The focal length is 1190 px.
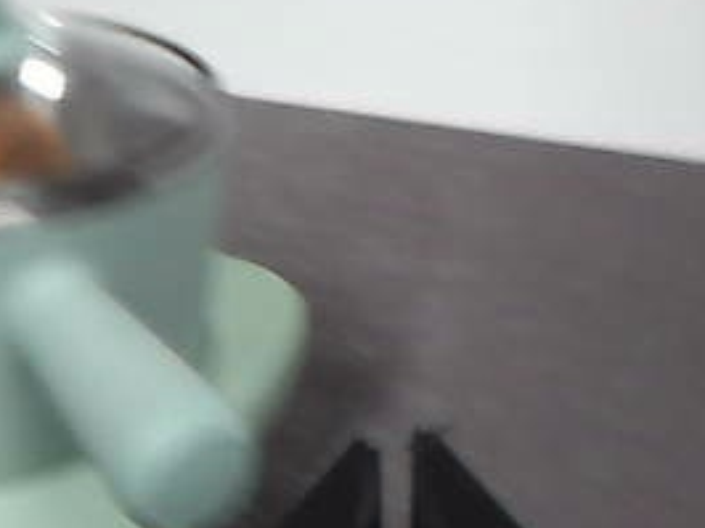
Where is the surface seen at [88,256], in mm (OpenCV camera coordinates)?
(-70, -2, 320)

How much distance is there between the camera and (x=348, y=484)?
111mm

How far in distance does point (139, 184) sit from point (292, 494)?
15.1 cm

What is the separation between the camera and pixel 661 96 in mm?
723

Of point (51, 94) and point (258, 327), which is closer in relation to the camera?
point (51, 94)

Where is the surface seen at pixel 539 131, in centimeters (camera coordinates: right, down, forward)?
(11.9, -8.5, 75.5)

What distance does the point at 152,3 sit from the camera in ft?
2.596

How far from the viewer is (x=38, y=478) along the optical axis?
341 millimetres

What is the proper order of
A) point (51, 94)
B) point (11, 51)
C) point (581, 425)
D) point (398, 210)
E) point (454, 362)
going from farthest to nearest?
point (398, 210) > point (454, 362) > point (581, 425) > point (51, 94) > point (11, 51)

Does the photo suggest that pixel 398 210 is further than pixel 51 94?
Yes

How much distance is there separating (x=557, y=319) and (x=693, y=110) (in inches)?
9.38

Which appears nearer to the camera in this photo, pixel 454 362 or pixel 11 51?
pixel 11 51

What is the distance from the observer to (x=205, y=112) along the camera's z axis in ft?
1.187

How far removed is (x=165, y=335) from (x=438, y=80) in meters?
0.439

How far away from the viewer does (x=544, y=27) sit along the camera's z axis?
724 millimetres

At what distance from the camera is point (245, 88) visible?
0.799m

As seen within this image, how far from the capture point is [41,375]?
0.305 m

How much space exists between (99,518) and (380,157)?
0.414 meters

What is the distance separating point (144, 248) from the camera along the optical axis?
33.5cm

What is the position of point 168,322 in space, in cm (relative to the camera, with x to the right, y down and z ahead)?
(-5.5, 1.7, 35.7)

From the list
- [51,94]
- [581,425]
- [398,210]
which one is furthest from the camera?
[398,210]

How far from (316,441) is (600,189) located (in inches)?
11.70
